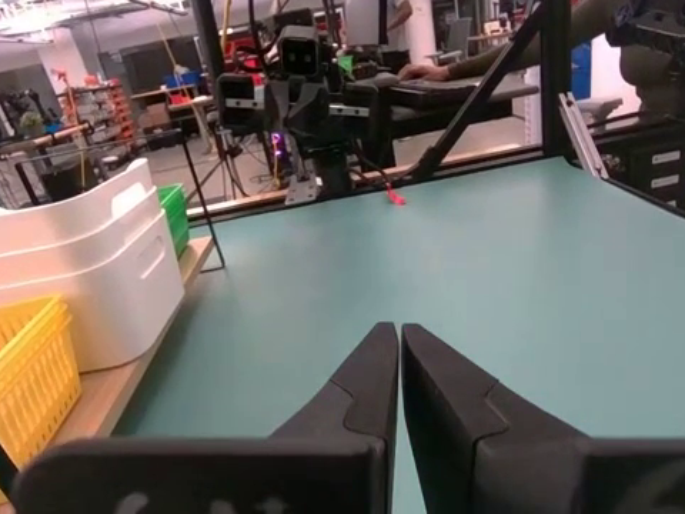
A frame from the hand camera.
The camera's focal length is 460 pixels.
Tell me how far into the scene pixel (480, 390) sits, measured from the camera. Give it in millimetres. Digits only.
71
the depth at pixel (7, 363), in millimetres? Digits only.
262
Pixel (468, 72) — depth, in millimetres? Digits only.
1067
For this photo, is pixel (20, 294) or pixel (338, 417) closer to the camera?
pixel (338, 417)
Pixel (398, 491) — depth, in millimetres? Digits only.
247
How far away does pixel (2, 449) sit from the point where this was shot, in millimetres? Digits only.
240
